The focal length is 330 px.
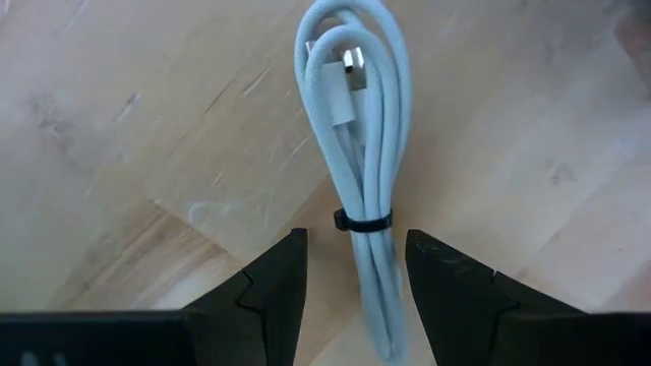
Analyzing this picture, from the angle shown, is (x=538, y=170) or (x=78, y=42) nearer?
(x=78, y=42)

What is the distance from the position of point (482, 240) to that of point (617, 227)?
5.9 centimetres

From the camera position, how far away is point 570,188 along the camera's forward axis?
0.122 meters

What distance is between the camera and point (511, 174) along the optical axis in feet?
0.382

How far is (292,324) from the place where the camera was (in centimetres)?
8.0

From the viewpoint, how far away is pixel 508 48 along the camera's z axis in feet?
0.343

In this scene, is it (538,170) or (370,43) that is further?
(538,170)

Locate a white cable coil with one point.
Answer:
(357, 121)

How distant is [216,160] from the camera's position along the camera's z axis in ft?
0.328

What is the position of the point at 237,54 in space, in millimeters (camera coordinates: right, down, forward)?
(-26, -38, 94)

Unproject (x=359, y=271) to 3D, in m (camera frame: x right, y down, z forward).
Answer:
(0.010, 0.027, 0.102)

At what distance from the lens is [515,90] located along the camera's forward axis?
4.28 inches

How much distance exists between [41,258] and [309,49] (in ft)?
0.336

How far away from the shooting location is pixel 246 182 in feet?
0.339

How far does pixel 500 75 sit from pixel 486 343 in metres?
0.084

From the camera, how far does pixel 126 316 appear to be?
0.035 metres

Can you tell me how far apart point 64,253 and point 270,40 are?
90 millimetres
